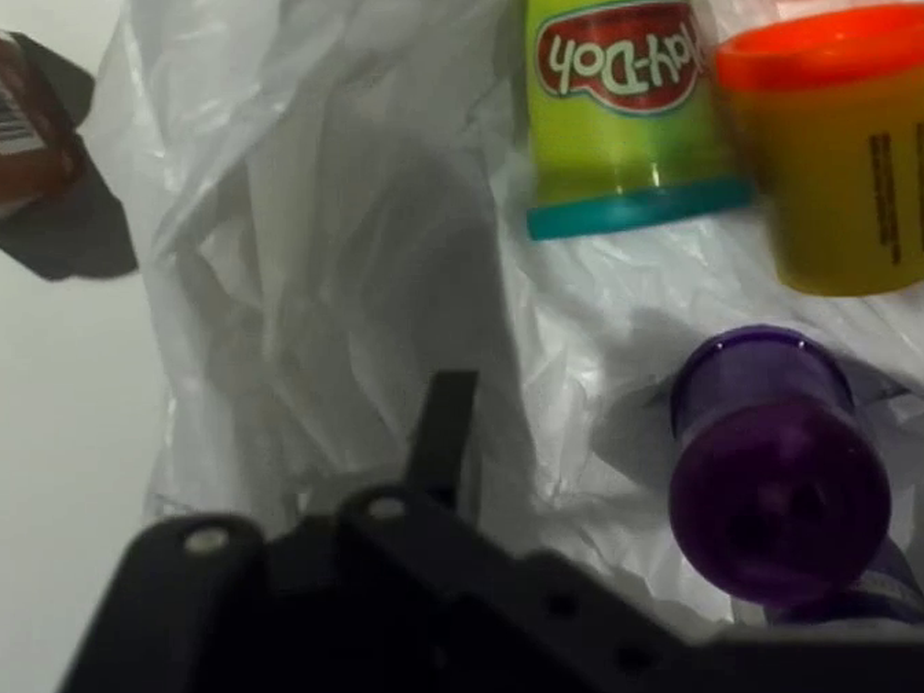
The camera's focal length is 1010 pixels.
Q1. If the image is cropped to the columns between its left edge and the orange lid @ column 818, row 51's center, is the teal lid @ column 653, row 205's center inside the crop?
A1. Yes.

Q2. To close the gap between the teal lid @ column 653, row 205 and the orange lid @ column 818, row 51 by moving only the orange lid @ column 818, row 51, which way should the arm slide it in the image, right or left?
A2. Left.

